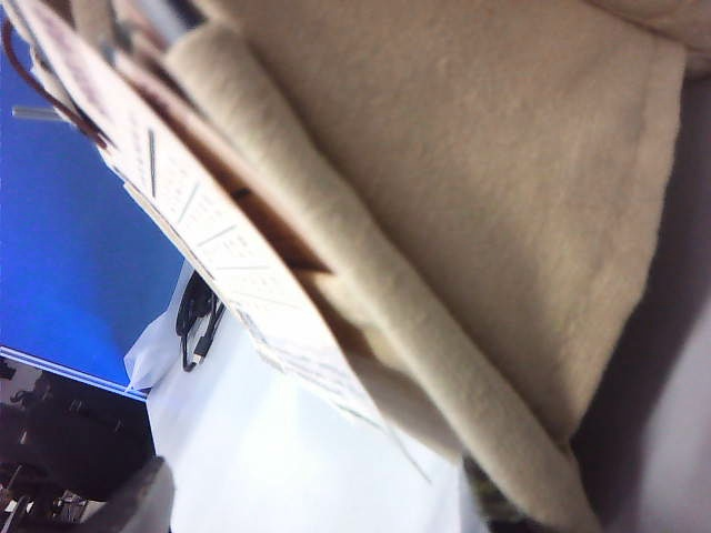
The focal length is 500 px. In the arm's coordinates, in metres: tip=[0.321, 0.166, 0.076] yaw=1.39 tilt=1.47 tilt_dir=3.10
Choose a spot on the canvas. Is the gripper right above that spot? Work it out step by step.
Canvas: at (500, 222)
Where the gripper would land: below the image
Offset right in the image ≈ 0.049 m
Offset up in the image ≈ 0.029 m
Image right, in the arm's axes = (cos(yaw), sin(yaw)) = (cos(1.39), sin(1.39)) = (0.180, 0.984)
Image up, in the arm's axes = (-sin(yaw), cos(yaw)) = (-0.984, 0.180)
Move = offset right × image right + offset up × image up = 0.049 × (0.180, 0.984) + 0.029 × (-0.984, 0.180) = (-0.020, 0.053) m
Target = tip + move = (0.321, 0.166) + (-0.020, 0.053) = (0.301, 0.219) m
Length of the move = √((-0.020)² + 0.053²) = 0.057 m
Lined up (within 0.02 m)? 0.057 ≥ 0.02, so no
